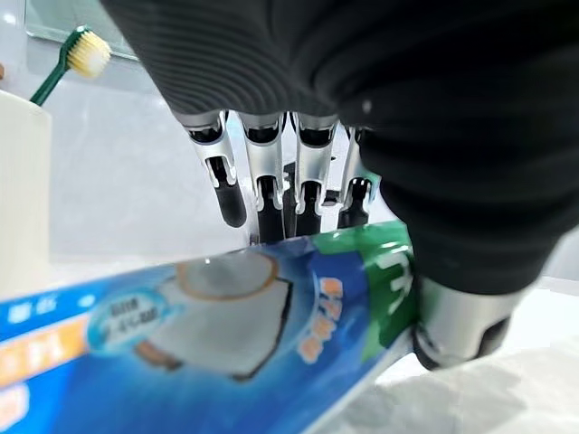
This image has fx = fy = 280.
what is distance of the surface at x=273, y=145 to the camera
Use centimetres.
14.5 cm
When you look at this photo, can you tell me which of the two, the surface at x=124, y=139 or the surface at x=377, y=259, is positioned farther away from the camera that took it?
the surface at x=124, y=139
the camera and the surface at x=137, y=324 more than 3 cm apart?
yes
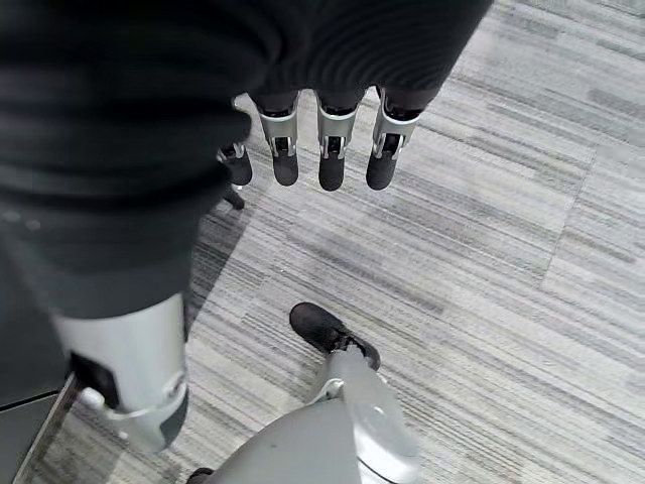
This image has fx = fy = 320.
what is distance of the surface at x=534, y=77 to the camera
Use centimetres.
62.2 cm
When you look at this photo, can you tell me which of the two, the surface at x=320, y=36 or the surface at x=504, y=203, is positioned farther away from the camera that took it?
the surface at x=504, y=203
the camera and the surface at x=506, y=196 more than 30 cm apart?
yes
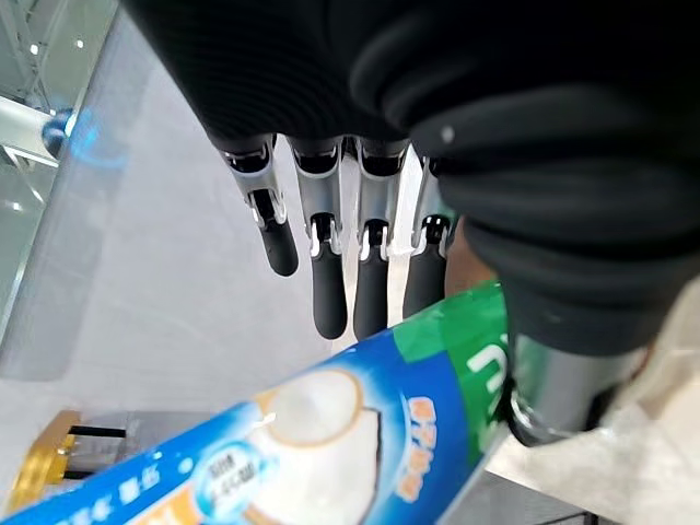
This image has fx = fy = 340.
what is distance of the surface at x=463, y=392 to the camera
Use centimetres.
7.1 cm
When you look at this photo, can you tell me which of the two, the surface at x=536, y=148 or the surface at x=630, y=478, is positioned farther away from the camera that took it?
the surface at x=630, y=478
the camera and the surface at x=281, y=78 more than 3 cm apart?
yes
